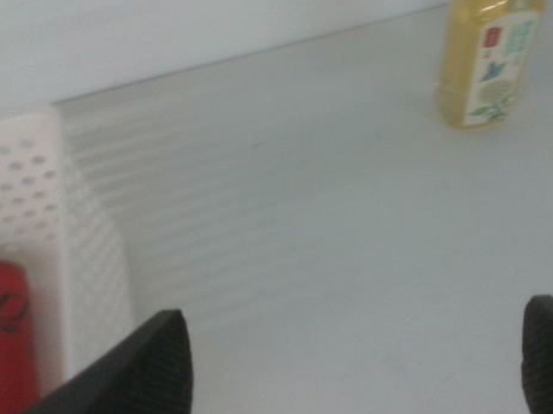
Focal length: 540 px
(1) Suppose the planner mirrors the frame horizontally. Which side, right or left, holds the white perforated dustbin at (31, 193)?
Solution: right
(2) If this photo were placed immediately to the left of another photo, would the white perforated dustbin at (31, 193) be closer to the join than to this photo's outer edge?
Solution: no
